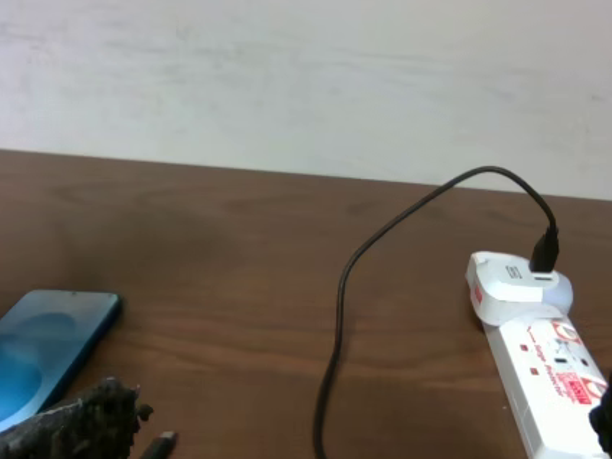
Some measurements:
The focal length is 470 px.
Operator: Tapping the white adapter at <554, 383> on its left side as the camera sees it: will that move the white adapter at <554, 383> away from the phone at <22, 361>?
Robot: Yes.
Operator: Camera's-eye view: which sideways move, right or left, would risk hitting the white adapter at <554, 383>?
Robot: Right.
